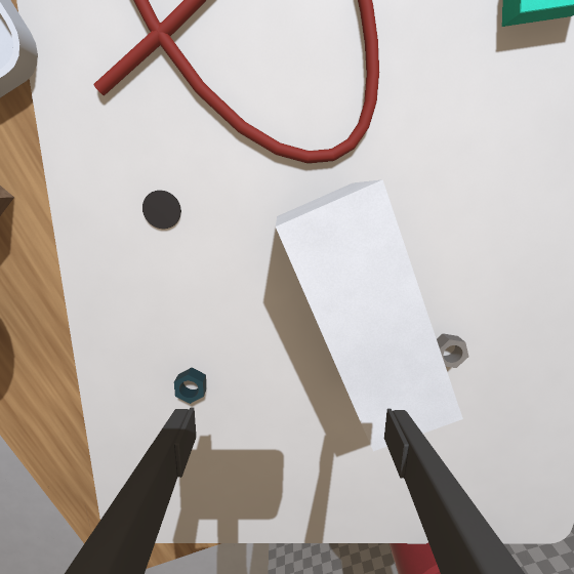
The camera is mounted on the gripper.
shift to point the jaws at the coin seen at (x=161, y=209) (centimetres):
7.6 left, 8.2 up
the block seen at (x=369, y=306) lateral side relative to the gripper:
right
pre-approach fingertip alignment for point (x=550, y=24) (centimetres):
14.1 right, 17.9 up
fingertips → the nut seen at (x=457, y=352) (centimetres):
14.5
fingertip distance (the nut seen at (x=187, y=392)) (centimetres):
11.9
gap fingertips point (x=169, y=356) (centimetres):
12.3
